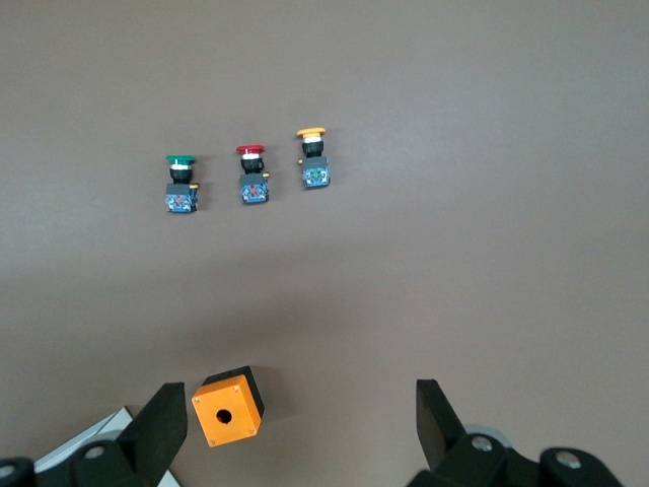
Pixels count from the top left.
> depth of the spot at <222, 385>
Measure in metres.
0.552
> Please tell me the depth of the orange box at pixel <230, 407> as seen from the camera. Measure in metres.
0.540
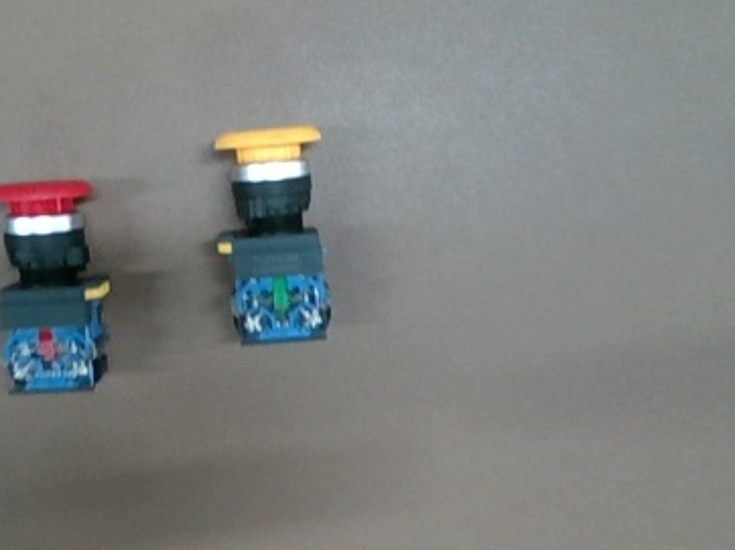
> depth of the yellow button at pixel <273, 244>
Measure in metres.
0.284
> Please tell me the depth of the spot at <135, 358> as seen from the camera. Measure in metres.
0.310
